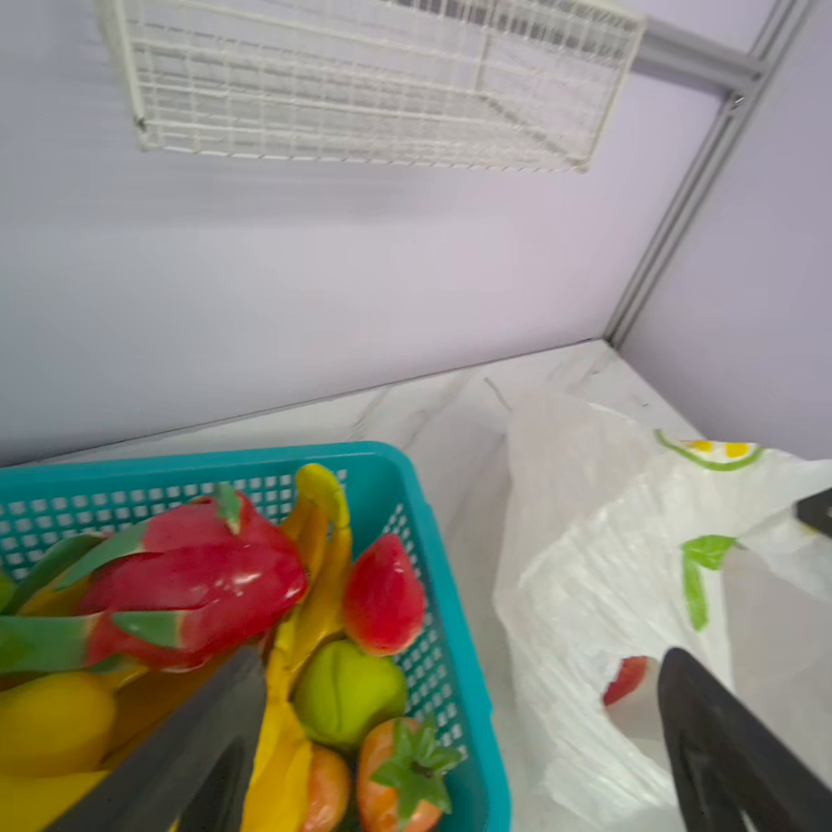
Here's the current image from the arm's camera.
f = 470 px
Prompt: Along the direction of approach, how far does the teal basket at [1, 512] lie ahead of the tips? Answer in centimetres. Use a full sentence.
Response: To be level with the teal basket at [1, 512], the gripper must still advance 17.7 centimetres.

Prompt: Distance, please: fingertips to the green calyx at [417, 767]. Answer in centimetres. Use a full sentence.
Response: The gap from the gripper tips to the green calyx at [417, 767] is around 21.0 centimetres.

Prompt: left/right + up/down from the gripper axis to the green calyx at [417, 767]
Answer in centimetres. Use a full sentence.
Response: The alignment correction needed for the green calyx at [417, 767] in gripper coordinates is 2.5 centimetres to the left and 19.0 centimetres down.

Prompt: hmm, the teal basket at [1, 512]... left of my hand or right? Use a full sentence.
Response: For alignment with the teal basket at [1, 512], the direction of travel is left.

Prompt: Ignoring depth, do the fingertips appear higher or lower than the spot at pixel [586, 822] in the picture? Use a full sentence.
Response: The fingertips are higher in the picture.

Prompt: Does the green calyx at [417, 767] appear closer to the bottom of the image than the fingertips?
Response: Yes.

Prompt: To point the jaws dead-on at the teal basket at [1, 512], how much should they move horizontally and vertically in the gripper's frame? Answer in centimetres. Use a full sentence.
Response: The alignment correction needed for the teal basket at [1, 512] in the gripper's frame is 28.9 centimetres to the left and 9.7 centimetres down.

